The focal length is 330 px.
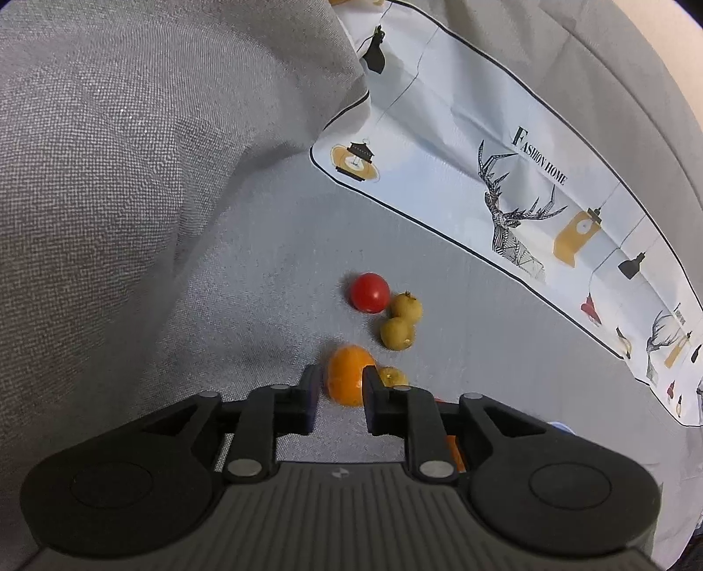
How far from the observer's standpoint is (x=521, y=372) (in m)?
0.321

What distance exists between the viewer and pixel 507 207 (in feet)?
1.473

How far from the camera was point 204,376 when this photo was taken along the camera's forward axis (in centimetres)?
18.7

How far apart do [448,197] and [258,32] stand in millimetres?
342

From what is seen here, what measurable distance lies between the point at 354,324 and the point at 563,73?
44.1 cm

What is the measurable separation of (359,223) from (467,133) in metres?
0.223

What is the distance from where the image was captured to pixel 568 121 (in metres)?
0.337

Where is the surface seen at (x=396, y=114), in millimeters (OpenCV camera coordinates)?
(70, -234, 378)

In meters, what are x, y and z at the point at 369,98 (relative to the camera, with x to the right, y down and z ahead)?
(0.031, -0.227, 0.330)

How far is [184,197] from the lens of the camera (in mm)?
110

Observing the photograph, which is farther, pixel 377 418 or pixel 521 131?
pixel 521 131

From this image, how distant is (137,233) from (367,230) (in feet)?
0.807

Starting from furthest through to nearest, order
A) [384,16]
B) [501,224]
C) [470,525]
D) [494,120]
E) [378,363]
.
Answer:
[501,224]
[494,120]
[384,16]
[378,363]
[470,525]

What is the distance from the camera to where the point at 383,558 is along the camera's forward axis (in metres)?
0.038

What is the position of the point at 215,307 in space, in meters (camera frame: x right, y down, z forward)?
(-0.085, 0.010, 0.207)

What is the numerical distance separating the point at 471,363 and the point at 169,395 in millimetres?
262

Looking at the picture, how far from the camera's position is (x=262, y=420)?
0.264 ft

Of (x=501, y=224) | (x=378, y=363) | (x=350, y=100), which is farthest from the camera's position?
(x=501, y=224)

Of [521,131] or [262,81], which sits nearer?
[262,81]

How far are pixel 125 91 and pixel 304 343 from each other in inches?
7.62

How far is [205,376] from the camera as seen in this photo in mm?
187

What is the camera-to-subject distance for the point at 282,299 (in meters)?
0.240

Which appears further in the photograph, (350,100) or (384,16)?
(384,16)
